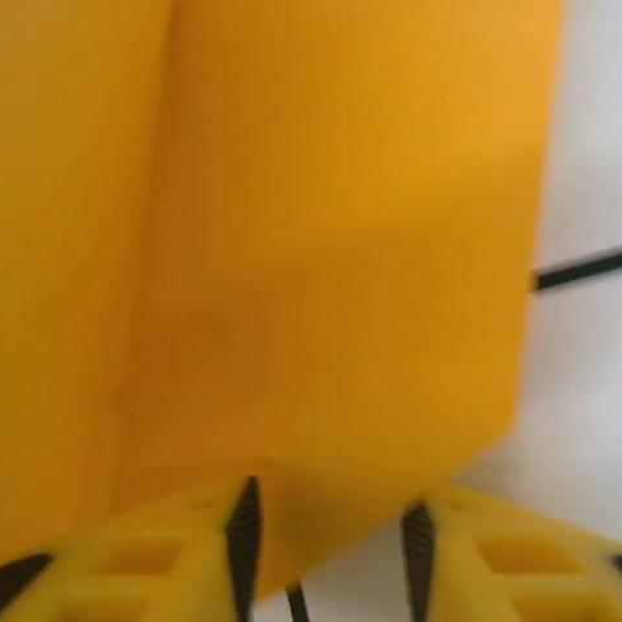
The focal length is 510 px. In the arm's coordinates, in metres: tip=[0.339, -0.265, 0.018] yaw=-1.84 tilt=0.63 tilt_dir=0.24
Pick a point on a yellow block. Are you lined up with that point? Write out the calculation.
Yellow block: pixel (333, 184)
Going straight down, the gripper lands at: (344, 490)
Offset right in the image ≈ -0.001 m
Offset up in the image ≈ 0.061 m
Image right, in the arm's axes = (cos(yaw), sin(yaw)) = (cos(-1.84), sin(-1.84)) = (-0.266, -0.964)
Image up, in the arm's axes = (-sin(yaw), cos(yaw)) = (0.964, -0.266)
Move = offset right * image right + offset up * image up = -0.001 * (-0.266, -0.964) + 0.061 * (0.964, -0.266) = (0.059, -0.015) m
Goal = tip + move = (0.339, -0.265) + (0.059, -0.015) = (0.398, -0.280) m
Length of the move = sqrt(0.059^2 + (-0.015)^2) = 0.061 m
Lined up (within 0.02 m)? 0.061 >= 0.02, so no
